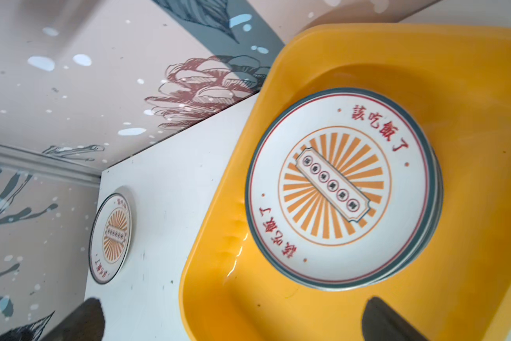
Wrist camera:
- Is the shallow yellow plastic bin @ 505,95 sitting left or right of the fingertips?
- right
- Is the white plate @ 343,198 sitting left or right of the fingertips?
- right
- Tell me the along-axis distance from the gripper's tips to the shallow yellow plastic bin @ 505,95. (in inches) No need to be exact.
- approximately 6 inches
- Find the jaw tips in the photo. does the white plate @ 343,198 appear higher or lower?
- higher
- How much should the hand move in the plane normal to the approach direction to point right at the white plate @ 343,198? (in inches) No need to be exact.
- 4 inches right / 2 inches down
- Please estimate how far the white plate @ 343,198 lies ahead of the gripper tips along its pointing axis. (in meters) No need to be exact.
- approximately 0.14 meters
